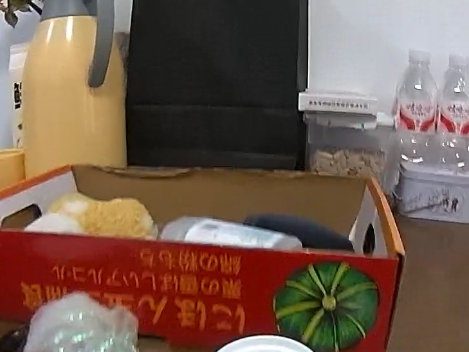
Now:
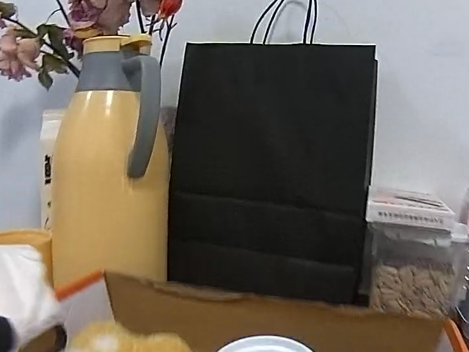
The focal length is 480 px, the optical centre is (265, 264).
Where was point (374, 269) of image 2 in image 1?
[312, 156]
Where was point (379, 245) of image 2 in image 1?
[313, 134]
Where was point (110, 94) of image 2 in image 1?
[70, 20]
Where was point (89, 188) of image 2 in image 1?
[56, 99]
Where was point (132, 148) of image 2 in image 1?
[91, 63]
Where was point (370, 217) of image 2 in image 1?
[302, 106]
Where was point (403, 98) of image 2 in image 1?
[333, 11]
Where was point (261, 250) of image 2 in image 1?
[210, 147]
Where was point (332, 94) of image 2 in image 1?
[264, 7]
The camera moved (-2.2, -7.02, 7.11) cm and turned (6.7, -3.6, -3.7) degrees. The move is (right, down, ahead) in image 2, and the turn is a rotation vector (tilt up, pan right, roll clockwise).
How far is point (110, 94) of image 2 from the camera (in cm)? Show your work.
Match in image 1: (70, 20)
Lens distortion: too large to triangulate
Estimated depth ≈ 47.0 cm
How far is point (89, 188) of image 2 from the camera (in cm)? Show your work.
Match in image 1: (56, 99)
Lens distortion: too large to triangulate
Estimated depth ≈ 47.7 cm
